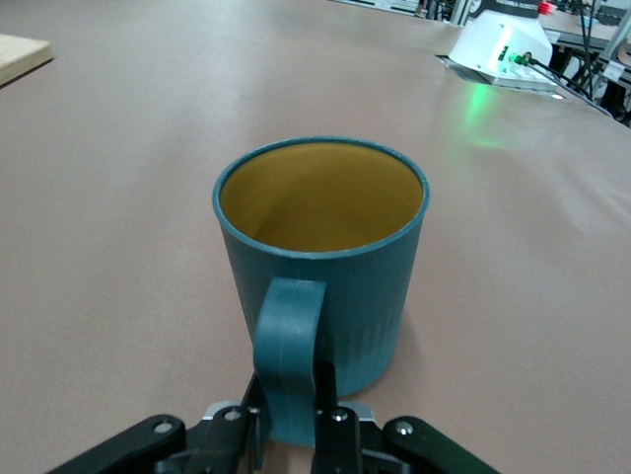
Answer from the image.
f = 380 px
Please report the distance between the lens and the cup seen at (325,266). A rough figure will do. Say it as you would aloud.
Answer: eleven centimetres
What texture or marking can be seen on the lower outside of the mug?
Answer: Faint vertical ridges
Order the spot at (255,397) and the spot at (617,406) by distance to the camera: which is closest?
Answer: the spot at (255,397)
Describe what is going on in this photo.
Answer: A blue-green mug with a yellowish inside stands on a light brown tabletop, with the black fingers of a gripper on either side of its handle. In the background there is a white piece of equipment with green lights and cables, and the corner of a pale wooden-looking object shows at the left.
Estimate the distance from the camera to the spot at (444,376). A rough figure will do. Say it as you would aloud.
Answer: twenty centimetres
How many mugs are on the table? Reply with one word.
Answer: One
